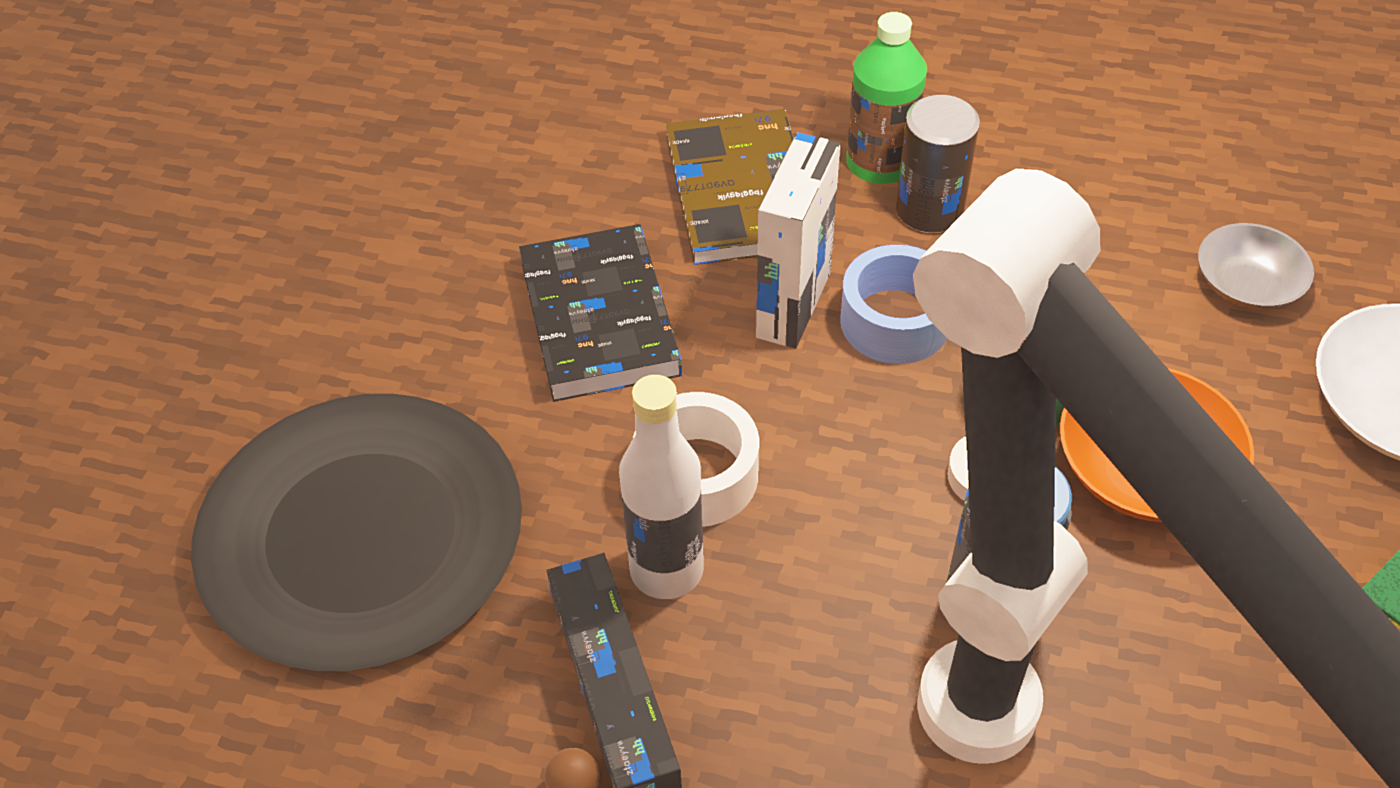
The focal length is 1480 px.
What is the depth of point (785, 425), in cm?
128.2
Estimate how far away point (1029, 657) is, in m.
1.011
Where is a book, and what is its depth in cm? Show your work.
Position in the image: (599, 312)
Edges: (536, 325), (662, 297)
Span in the image = sqrt((662 - 536)^2 + (325 - 297)^2) = 129 px
Real span ≈ 11.7 cm
Depth = focal length * real span / span in the image = 1480 * 11.7 / 129 = 134.2 cm
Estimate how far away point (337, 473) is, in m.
1.254
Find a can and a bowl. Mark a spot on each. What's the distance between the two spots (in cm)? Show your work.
Can: pixel (936, 162), depth ≈ 134.2 cm
Bowl: pixel (1255, 266), depth ≈ 138.0 cm
Gap across the image ≈ 31.8 cm
Depth gap = 138.0 - 134.2 = 3.8 cm
Straight-line distance = sqrt(gap across the image^2 + depth gap^2) = sqrt(31.8^2 + 3.8^2) = 32.0 cm
